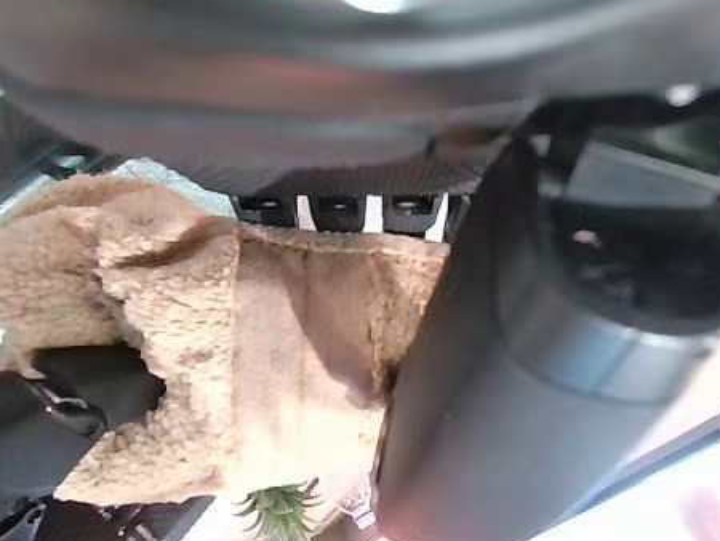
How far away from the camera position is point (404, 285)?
104 mm

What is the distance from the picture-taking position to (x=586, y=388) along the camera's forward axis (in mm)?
58

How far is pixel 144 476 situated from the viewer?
115 mm

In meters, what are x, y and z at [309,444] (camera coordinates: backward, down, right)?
(-0.108, 0.040, -0.011)

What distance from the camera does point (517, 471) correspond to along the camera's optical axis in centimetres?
7.5

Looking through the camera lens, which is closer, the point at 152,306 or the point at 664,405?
the point at 664,405

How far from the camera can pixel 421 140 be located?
2.42 inches

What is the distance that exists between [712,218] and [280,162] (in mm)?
55

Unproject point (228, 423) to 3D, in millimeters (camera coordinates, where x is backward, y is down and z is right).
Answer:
(-106, 34, -29)

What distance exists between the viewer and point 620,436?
2.49 inches

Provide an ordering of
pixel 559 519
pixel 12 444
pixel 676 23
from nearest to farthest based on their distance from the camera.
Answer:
pixel 676 23 → pixel 559 519 → pixel 12 444

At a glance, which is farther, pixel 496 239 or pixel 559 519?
pixel 559 519

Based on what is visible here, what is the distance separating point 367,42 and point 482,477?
6.9cm

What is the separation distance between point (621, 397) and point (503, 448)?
0.022 metres

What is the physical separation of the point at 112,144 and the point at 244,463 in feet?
0.244

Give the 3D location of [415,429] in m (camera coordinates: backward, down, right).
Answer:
(-0.088, 0.030, 0.011)

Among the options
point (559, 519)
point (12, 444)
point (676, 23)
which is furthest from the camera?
point (12, 444)

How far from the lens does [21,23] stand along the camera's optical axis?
5.2 cm

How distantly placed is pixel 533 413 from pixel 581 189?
31 mm

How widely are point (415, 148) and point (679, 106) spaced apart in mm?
29

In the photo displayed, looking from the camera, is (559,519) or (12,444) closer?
(559,519)

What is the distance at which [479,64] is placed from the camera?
5.0cm

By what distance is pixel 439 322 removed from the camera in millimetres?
76
